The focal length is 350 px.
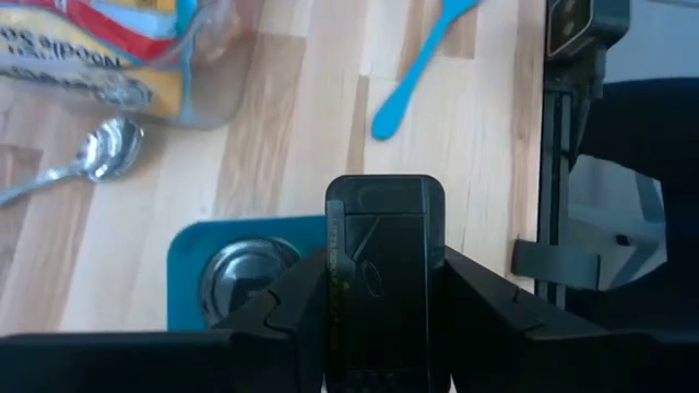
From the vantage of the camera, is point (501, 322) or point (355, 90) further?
point (355, 90)

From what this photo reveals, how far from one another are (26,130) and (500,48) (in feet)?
1.191

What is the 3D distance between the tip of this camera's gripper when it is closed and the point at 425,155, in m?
0.167

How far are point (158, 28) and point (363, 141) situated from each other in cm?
14.3

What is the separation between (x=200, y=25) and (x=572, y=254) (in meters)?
0.285

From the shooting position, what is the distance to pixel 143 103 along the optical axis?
22.3cm

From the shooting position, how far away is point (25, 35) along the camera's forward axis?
18.3 centimetres

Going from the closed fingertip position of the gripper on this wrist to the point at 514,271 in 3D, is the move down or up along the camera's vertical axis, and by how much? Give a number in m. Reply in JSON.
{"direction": "down", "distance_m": 0.031}

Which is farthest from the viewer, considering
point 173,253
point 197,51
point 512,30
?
point 512,30

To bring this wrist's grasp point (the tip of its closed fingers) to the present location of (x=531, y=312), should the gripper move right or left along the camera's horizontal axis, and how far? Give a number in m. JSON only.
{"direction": "right", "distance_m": 0.023}

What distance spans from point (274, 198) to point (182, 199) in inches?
2.58

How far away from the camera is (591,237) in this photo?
261mm

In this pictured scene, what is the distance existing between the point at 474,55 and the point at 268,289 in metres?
0.266

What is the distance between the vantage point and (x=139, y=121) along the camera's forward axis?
25.0cm

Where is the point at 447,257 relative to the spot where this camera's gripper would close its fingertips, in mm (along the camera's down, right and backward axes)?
(-4, 15, 16)

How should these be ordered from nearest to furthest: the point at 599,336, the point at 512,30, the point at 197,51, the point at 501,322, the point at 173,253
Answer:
the point at 599,336 < the point at 501,322 < the point at 173,253 < the point at 197,51 < the point at 512,30

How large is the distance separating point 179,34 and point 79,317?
19.9 centimetres

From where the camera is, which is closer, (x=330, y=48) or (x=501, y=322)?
(x=501, y=322)

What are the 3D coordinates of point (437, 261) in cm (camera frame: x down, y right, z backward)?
(1.5, 2.1, -8.6)

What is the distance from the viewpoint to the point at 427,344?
0.270 ft

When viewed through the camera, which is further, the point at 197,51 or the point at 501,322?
the point at 197,51

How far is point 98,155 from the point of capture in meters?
0.240

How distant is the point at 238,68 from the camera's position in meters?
0.263

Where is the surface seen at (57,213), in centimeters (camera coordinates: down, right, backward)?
(1.0, -20.9, -24.9)

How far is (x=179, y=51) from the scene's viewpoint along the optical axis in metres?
0.207

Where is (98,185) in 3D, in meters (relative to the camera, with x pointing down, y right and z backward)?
(-0.011, -0.182, -0.253)

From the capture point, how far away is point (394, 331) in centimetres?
8.3
